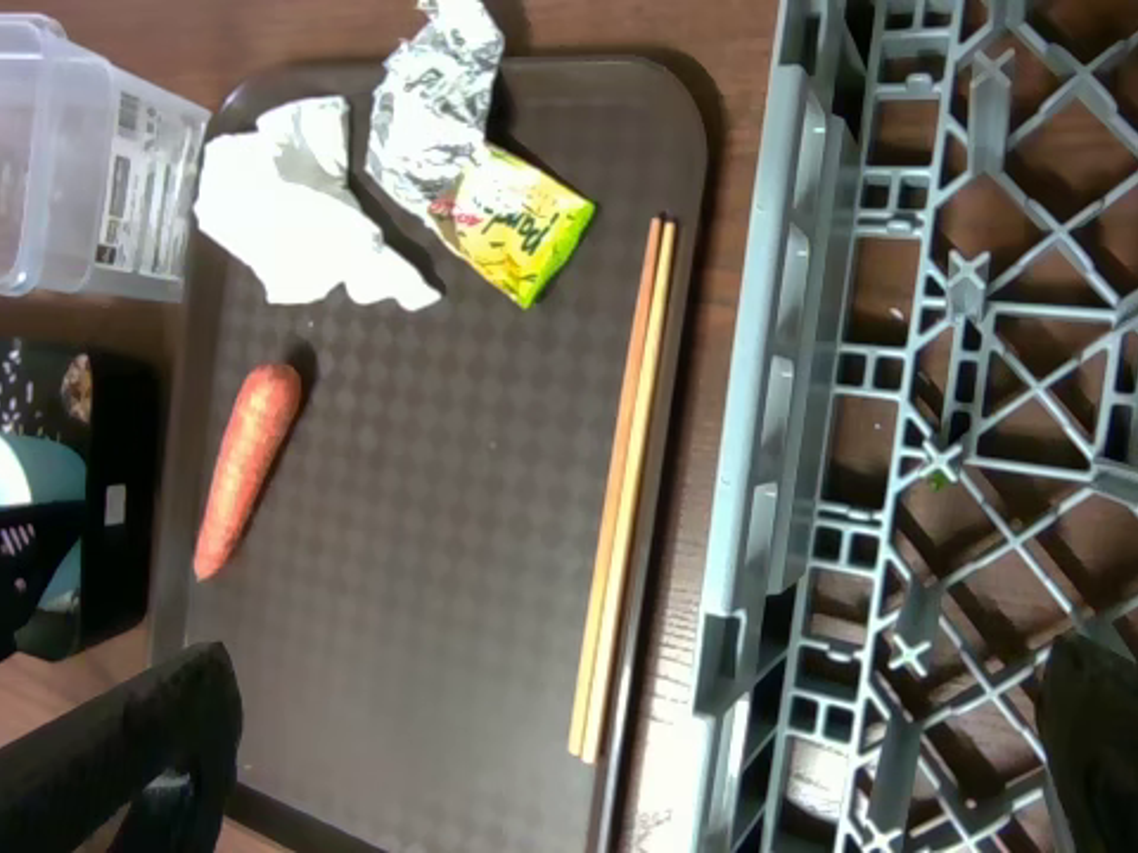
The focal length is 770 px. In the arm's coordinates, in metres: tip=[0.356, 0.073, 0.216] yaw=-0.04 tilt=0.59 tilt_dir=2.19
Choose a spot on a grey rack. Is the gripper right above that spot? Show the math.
Grey rack: at (800, 536)
Where the gripper would land: (863, 532)
Gap right in the picture ≈ -0.021 m
Gap up in the picture ≈ -0.001 m
Picture right, in the arm's axes = (cos(yaw), sin(yaw)) = (cos(-0.04), sin(-0.04)) = (0.999, -0.040)
Picture up, in the arm's axes = (-sin(yaw), cos(yaw)) = (0.040, 0.999)
Move = gap right × picture right + gap up × picture up = -0.021 × (0.999, -0.040) + (-0.001) × (0.040, 0.999) = (-0.021, 0.000) m
Target = tip + move = (0.356, 0.073) + (-0.021, 0.000) = (0.335, 0.073) m
Distance to move = √((-0.021)² + 0.000²) = 0.021 m
Lined up (within 0.02 m)? 0.021 ≥ 0.02, so no
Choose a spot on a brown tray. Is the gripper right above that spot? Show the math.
Brown tray: at (394, 605)
Where the gripper would land: (863, 532)
Gap right in the picture ≈ -0.230 m
Gap up in the picture ≈ -0.050 m
Picture right, in the arm's axes = (cos(yaw), sin(yaw)) = (cos(-0.04), sin(-0.04)) = (0.999, -0.040)
Picture up, in the arm's axes = (-sin(yaw), cos(yaw)) = (0.040, 0.999)
Move = gap right × picture right + gap up × picture up = -0.230 × (0.999, -0.040) + (-0.050) × (0.040, 0.999) = (-0.232, -0.041) m
Target = tip + move = (0.356, 0.073) + (-0.232, -0.041) = (0.124, 0.032) m
Distance to move = √((-0.232)² + (-0.041)²) = 0.236 m
Lined up (within 0.02 m)? 0.236 ≥ 0.02, so no
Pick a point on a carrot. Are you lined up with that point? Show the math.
Carrot: at (266, 403)
Where the gripper would land: (863, 532)
Gap right in the picture ≈ -0.292 m
Gap up in the picture ≈ 0.050 m
Picture right, in the arm's axes = (cos(yaw), sin(yaw)) = (cos(-0.04), sin(-0.04)) = (0.999, -0.040)
Picture up, in the arm's axes = (-sin(yaw), cos(yaw)) = (0.040, 0.999)
Move = gap right × picture right + gap up × picture up = -0.292 × (0.999, -0.040) + 0.050 × (0.040, 0.999) = (-0.290, 0.062) m
Target = tip + move = (0.356, 0.073) + (-0.290, 0.062) = (0.066, 0.135) m
Distance to move = √((-0.290)² + 0.062²) = 0.297 m
Lined up (within 0.02 m)? 0.297 ≥ 0.02, so no
